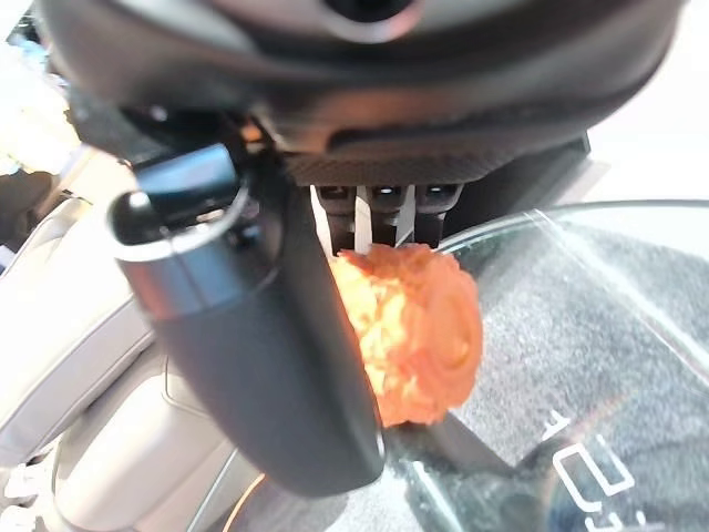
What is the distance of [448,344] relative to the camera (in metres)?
0.104

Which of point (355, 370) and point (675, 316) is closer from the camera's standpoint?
point (355, 370)

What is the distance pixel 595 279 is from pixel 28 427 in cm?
67.8

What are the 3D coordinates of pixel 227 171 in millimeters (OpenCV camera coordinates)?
(-19, -17, 53)

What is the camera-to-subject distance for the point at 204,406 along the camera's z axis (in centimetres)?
6.8

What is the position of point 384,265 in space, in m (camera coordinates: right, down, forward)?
(0.012, -0.004, 0.112)

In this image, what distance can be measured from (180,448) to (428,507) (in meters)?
0.437

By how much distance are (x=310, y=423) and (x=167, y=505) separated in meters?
0.608

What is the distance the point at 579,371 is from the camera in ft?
0.485

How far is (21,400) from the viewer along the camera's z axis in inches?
17.66

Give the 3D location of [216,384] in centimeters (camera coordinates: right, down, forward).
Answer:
(-2.5, 2.0, 6.3)

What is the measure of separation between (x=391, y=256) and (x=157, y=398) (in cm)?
47.7

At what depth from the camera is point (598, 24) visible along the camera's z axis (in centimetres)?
4.1

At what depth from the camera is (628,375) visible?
136mm

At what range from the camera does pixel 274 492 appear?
238 millimetres

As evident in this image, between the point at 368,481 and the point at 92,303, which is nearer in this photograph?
the point at 368,481

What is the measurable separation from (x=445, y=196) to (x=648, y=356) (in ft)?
0.372

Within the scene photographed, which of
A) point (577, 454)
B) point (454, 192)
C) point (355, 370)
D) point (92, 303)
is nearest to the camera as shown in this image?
point (355, 370)

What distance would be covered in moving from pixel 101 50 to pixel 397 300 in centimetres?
8.4

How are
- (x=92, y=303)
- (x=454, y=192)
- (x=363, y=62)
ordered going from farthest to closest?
(x=92, y=303) → (x=454, y=192) → (x=363, y=62)

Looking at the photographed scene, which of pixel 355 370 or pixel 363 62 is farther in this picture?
pixel 355 370

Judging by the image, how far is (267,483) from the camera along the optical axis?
0.247 m

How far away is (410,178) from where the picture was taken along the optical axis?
0.074 metres
